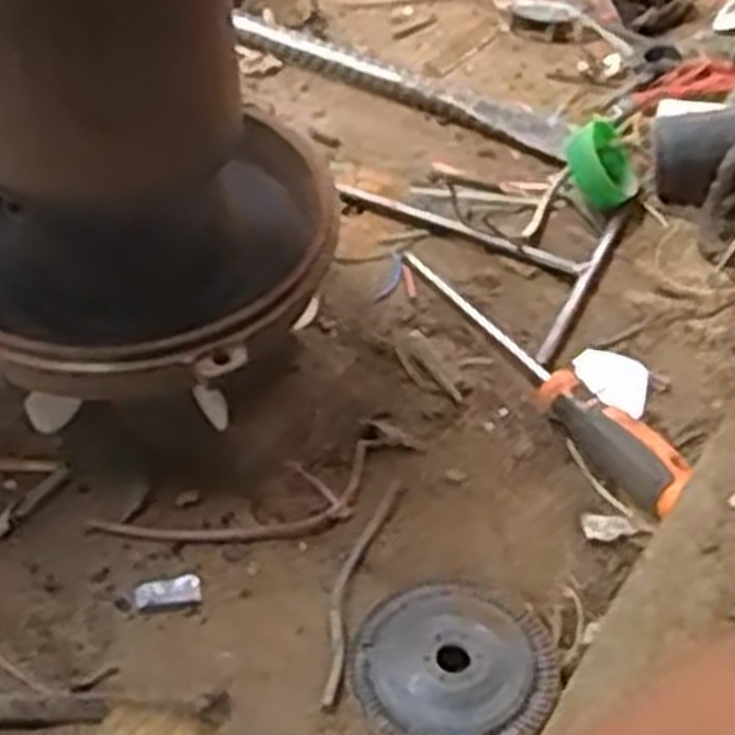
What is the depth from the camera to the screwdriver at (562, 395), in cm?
63.6
